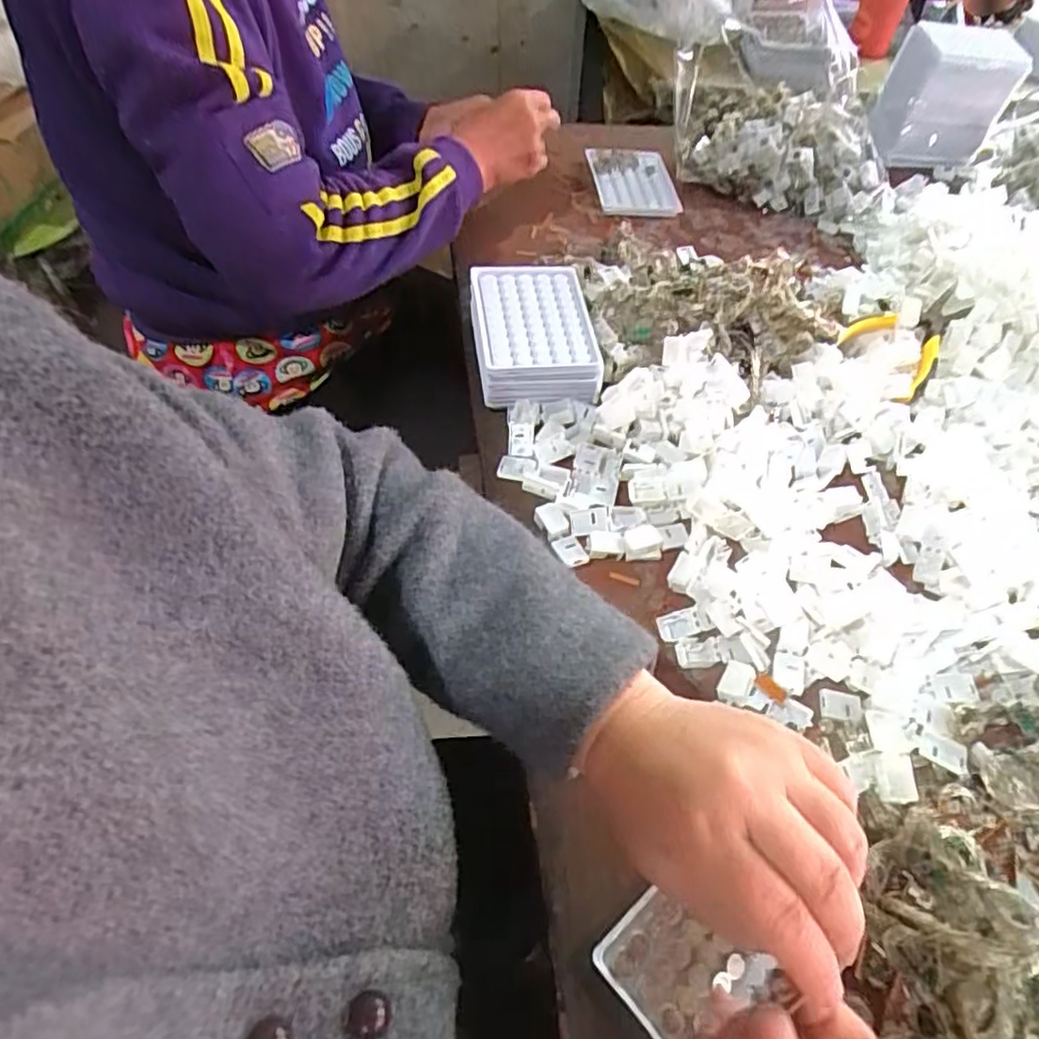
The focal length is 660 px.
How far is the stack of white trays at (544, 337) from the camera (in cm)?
55.7
